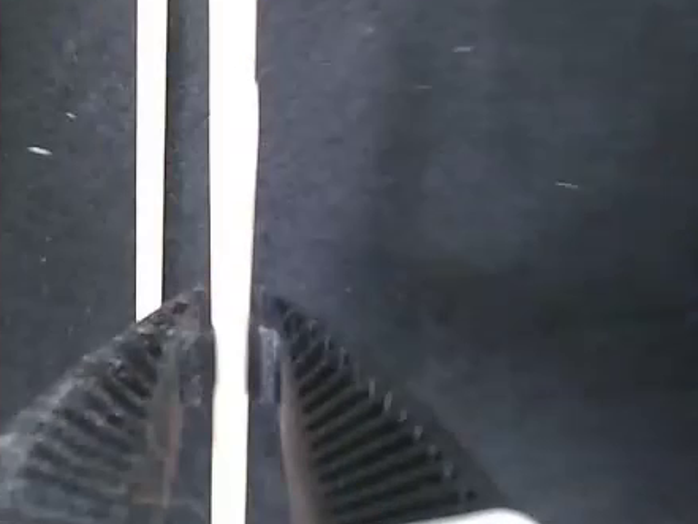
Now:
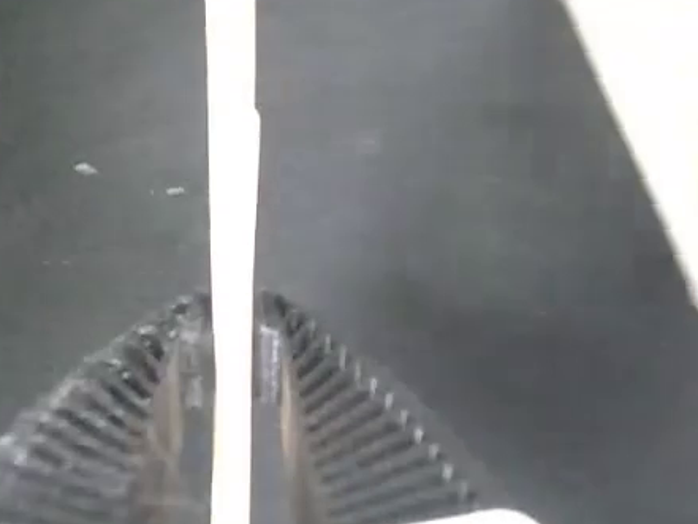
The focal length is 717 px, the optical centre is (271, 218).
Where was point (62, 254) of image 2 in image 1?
[41, 249]
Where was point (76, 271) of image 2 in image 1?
[61, 265]
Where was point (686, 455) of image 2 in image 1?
out of view
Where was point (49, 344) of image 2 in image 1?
[54, 349]
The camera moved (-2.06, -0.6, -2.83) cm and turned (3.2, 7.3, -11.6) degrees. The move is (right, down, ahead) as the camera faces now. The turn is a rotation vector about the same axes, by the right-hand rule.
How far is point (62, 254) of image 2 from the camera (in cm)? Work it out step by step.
In image 1: (41, 249)
Lens distortion: small
Without the rotation = (41, 249) rotated by (-3.2, -7.3, 11.6) degrees = (-71, 233)
Shift in x = -71 − 62 = -133 px
Pixels from centre = -71 − 271 = -342 px
Depth = (focal length × move right − pixels from centre × move ahead) / shift = (717 × (-2.06) − (-342) × (-2.83)) / (-133) = (-1477.02 − 967.86) / (-133) = -2444.88 / (-133) = 18.4 cm
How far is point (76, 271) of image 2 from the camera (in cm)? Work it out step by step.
In image 1: (61, 265)
Lens distortion: small
Without the rotation = (61, 265) rotated by (-3.2, -7.3, 11.6) degrees = (-53, 253)
Shift in x = -53 − 76 = -129 px
Pixels from centre = -53 − 271 = -324 px
Depth = (focal length × move right − pixels from centre × move ahead) / shift = (717 × (-2.06) − (-324) × (-2.83)) / (-129) = (-1477.02 − 916.92) / (-129) = -2393.94 / (-129) = 18.6 cm
